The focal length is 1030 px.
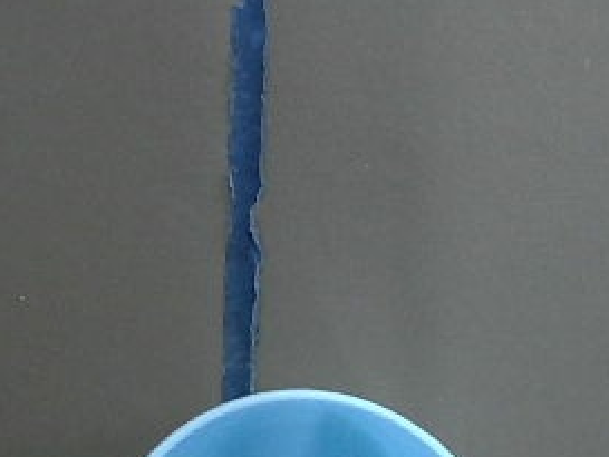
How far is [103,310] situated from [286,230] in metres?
0.054

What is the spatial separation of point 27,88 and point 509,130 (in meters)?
0.130

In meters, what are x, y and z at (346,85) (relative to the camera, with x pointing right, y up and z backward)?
(0.011, 0.038, -0.276)

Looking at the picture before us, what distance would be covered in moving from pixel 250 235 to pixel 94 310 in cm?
4.7

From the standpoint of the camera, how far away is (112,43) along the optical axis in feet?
0.910

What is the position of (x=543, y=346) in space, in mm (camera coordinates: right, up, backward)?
(62, -31, -273)

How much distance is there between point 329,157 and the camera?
0.275 m

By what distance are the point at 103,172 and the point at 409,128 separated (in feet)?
0.271

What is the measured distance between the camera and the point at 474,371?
0.272 meters

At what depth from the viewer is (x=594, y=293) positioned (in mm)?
273

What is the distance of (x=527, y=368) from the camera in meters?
0.272

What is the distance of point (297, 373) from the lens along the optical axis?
0.273m

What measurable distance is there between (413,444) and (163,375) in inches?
3.16

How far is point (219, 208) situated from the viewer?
10.83 inches

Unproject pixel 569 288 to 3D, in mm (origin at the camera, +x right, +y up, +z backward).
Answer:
(69, -16, -273)

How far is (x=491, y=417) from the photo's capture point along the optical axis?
0.272 meters

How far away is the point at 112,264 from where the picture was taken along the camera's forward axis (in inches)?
10.81

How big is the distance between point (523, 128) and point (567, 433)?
8.0 centimetres
